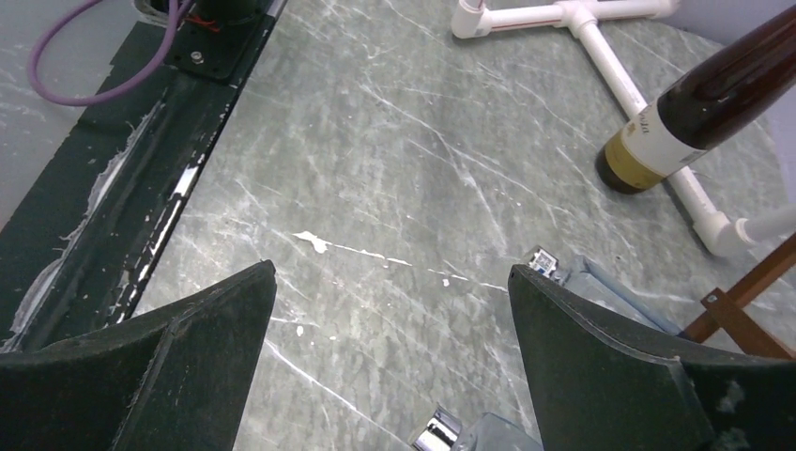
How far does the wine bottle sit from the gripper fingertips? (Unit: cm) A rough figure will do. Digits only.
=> 37
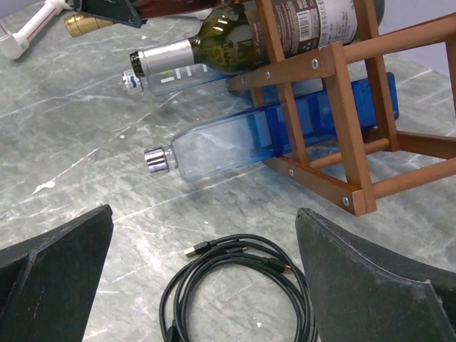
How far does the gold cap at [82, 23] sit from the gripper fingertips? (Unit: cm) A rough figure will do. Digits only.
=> 41
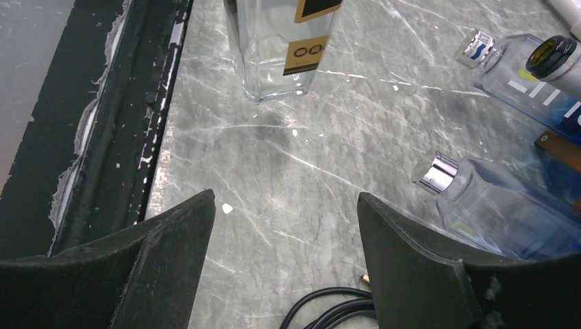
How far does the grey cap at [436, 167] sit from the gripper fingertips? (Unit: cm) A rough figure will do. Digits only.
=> 15
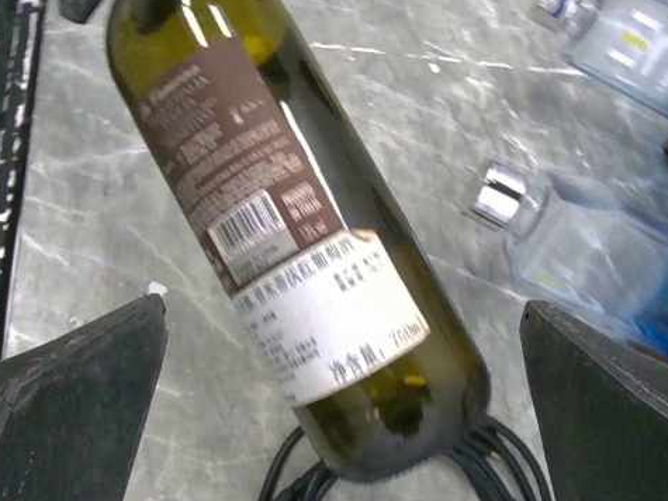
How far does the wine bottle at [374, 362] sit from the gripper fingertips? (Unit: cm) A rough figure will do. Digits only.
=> 6
